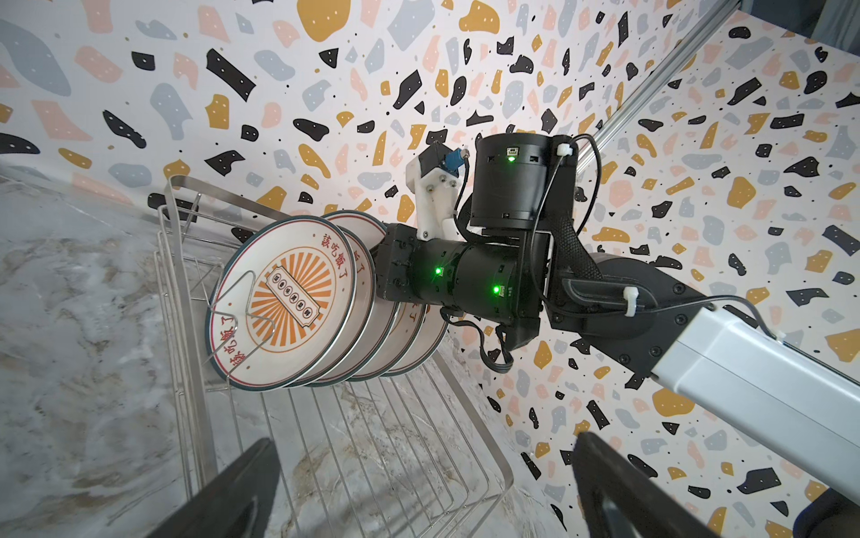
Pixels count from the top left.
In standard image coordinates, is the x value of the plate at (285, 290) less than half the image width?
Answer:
Yes.
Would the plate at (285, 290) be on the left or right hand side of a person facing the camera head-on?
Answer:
Right.
